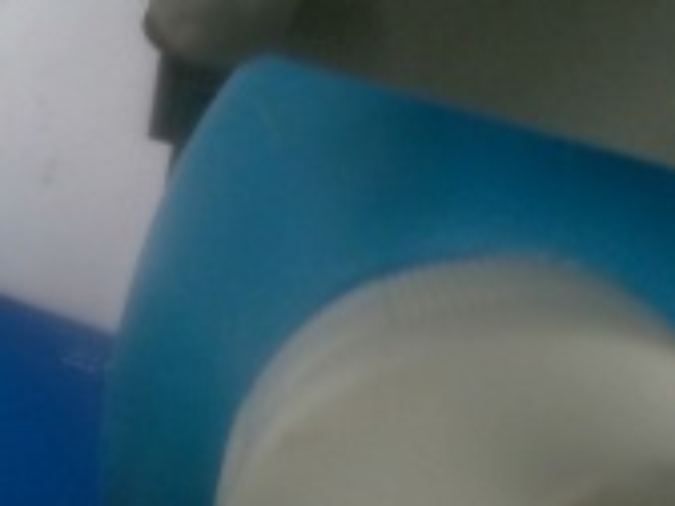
What distance is pixel (x=275, y=114) from the camera at? Roughly is fine. Use a full sentence. In camera coordinates, pixel (x=275, y=114) has a depth of 74 millimeters.
Distance, pixel (x=134, y=134) to pixel (x=588, y=166)? Roughly is fine. Use a full sentence. The actual distance between pixel (x=134, y=134) and pixel (x=588, y=166) is close to 289 millimeters.
Depth reading at pixel (x=18, y=134)? Roughly is fine. Use a full sentence. Seen from the camera, pixel (x=18, y=134) lies at a depth of 339 millimeters.
Could you estimate how far pixel (x=134, y=134) is from the camera? Roughly is fine. Use a full sentence. The scene depth at pixel (x=134, y=134) is 341 millimeters.
What distance is there between pixel (x=18, y=134) and pixel (x=576, y=166)? Roughly is fine. Use a full sentence. The distance from pixel (x=18, y=134) to pixel (x=576, y=166) is 307 millimeters.
How far does the camera sit from pixel (x=548, y=162)? Roughly is fine. Use a full sentence. The distance between the lens and pixel (x=548, y=162) is 73 millimeters.
Pixel (x=588, y=166) is how far from the camera? Roughly is fine. Use a full sentence. From where the picture was taken, pixel (x=588, y=166) is about 74 millimeters away.
Find out if pixel (x=576, y=166) is farther than 100 millimeters from the camera no
